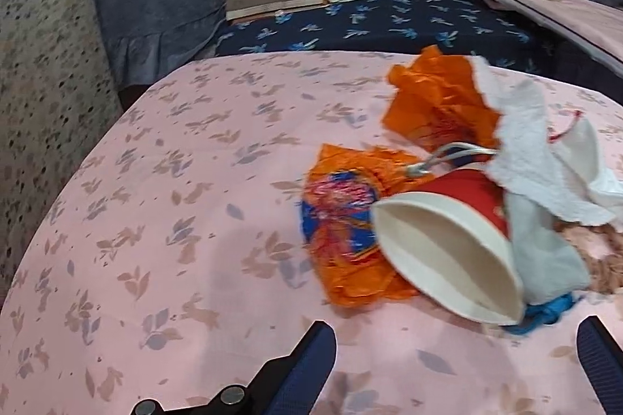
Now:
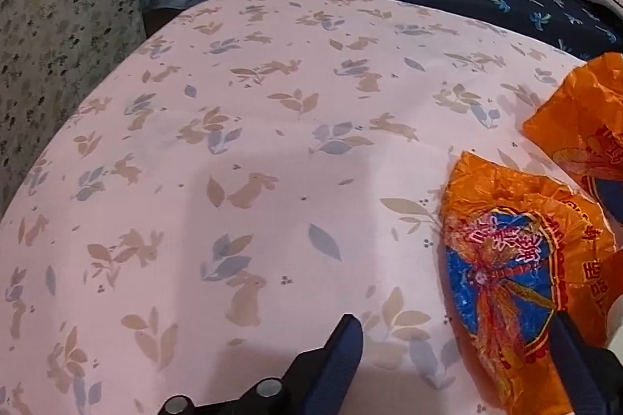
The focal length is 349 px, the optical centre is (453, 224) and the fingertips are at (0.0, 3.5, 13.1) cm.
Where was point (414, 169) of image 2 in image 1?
[294, 162]
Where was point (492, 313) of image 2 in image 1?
[329, 236]
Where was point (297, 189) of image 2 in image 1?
[222, 187]
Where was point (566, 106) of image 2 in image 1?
[404, 96]
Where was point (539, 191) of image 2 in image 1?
[377, 157]
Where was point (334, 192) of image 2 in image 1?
[243, 184]
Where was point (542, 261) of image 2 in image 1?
[370, 200]
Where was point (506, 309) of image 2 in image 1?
[341, 233]
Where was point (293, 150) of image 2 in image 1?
[222, 166]
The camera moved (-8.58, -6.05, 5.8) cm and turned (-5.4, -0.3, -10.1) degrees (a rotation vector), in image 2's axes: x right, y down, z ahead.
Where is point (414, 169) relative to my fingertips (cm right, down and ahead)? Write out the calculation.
Match in image 1: (294, 162)
Lens distortion: too large to triangulate
Depth ≈ 17.7 cm
Right of the camera = (x − centre x) × depth / focal length = (414 − 453) × 17.7 / 349 = -2.0 cm
Down from the camera = (y − centre y) × depth / focal length = (169 − 224) × 17.7 / 349 = -2.8 cm
From the fingertips = (right, down, depth) − fingertips = (-2.0, -2.8, 17.7) − (0.0, 3.5, 13.1) = (-2.0, -6.3, 4.6) cm
Would closing now pinch that exact spot? no
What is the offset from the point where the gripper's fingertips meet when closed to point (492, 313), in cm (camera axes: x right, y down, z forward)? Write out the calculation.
Match in image 1: (329, 236)
Lens distortion: small
With the camera's turn undone = (329, 236) rotated by (5.4, 0.3, 10.1) degrees = (333, 181)
Shift in x = 333 − 492 = -159 px
Pixels from centre = 333 − 453 = -120 px
Depth = (focal length × move right − pixels from centre × move ahead) / shift = (349 × (-8.58) − (-120) × 5.8) / (-159) = (-2994.42 − (-696)) / (-159) = -2298.42 / (-159) = 14.5 cm
Right of the camera = (x − centre x) × depth / focal length = (492 − 453) × 14.5 / 349 = 1.6 cm
Down from the camera = (y − centre y) × depth / focal length = (313 − 224) × 14.5 / 349 = 3.7 cm
From the fingertips = (right, down, depth) − fingertips = (1.6, 3.7, 14.5) − (0.0, 3.5, 13.1) = (1.6, 0.2, 1.4) cm
Would closing now pinch that exact spot? maybe
